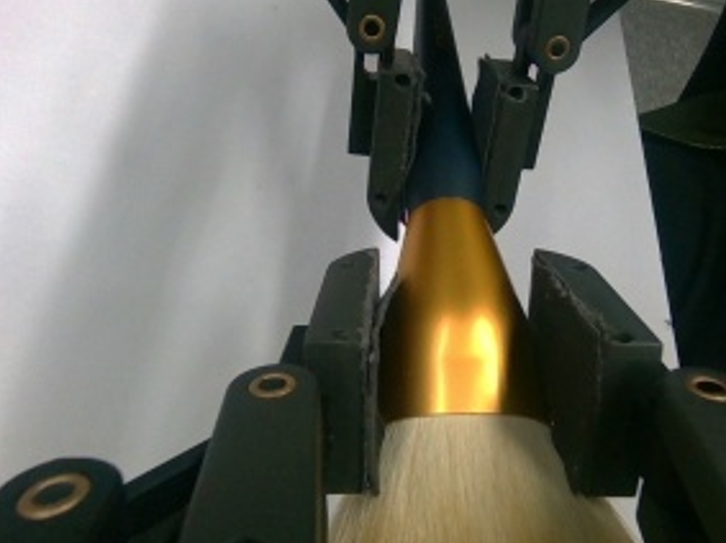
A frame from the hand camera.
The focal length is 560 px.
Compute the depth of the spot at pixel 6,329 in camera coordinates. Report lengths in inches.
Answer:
6.9 in
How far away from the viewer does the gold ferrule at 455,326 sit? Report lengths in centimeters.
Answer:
7.9 cm
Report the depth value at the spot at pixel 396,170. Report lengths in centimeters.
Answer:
10.2 cm
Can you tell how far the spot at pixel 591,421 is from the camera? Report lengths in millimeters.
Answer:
66 mm
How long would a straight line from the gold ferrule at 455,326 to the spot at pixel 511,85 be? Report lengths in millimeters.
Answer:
60 mm
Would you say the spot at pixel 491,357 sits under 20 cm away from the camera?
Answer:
Yes
